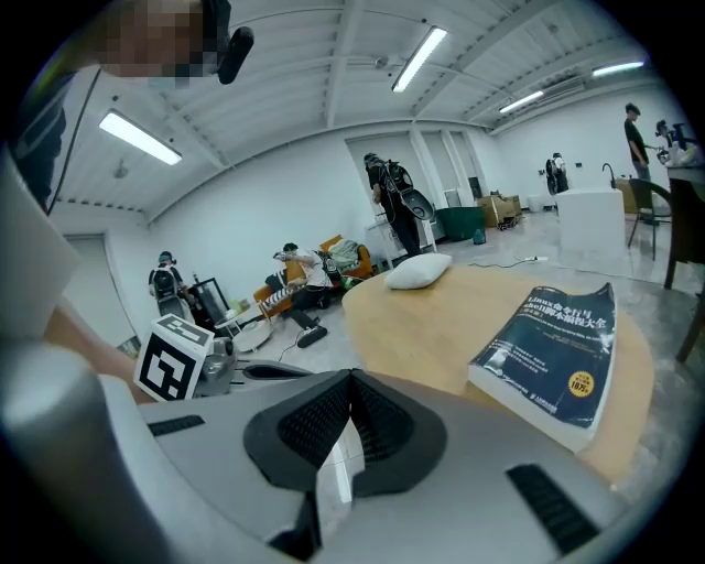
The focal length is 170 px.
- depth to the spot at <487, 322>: 29 cm
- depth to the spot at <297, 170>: 235 cm
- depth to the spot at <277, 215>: 243 cm
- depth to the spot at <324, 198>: 254 cm
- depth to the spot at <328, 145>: 236 cm
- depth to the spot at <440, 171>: 315 cm
